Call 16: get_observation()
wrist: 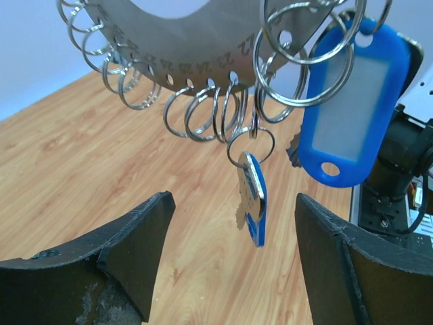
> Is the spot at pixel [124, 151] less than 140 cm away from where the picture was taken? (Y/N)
Y
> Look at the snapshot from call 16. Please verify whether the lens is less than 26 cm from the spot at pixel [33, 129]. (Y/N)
N
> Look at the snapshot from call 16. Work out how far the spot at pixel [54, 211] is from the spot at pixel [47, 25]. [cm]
48.7 cm
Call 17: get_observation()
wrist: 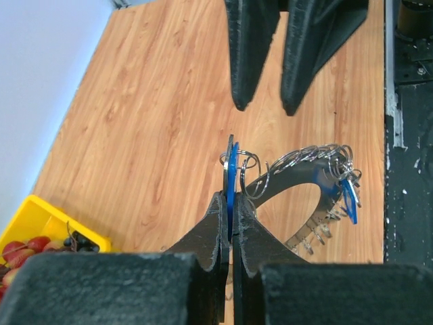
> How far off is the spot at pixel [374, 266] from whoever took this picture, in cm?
3.3 cm
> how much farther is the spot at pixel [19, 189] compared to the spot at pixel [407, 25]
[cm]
26.5 cm
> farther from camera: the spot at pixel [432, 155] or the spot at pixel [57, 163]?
the spot at pixel [57, 163]
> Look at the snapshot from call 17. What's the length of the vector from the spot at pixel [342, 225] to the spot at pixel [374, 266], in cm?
38.4 cm
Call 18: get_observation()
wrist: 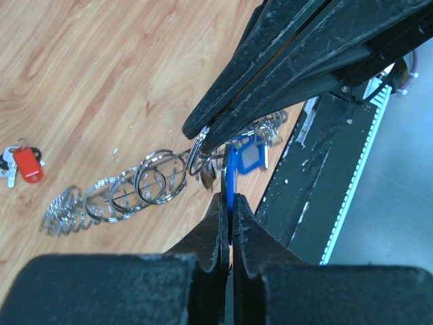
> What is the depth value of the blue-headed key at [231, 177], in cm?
12.5 cm
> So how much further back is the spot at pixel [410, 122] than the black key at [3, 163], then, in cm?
11.0 cm
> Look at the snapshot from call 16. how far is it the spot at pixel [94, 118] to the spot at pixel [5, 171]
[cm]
19.7 cm
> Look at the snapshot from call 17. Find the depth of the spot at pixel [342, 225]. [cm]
37.9 cm
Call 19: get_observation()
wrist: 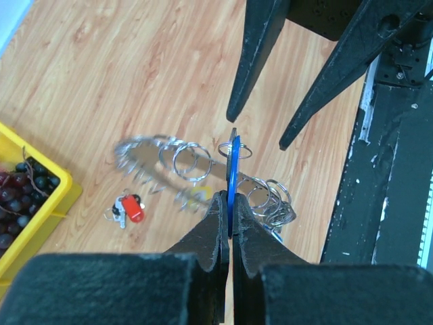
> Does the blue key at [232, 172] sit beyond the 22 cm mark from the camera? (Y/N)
N
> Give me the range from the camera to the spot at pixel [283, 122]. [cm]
47.0 cm
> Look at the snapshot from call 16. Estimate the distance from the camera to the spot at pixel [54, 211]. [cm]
45.3 cm
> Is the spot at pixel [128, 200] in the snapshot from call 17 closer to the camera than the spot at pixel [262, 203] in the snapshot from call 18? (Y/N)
N
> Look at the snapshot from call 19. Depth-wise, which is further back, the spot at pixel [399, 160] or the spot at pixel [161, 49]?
the spot at pixel [161, 49]
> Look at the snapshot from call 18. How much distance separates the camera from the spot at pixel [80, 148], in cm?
39.8 cm
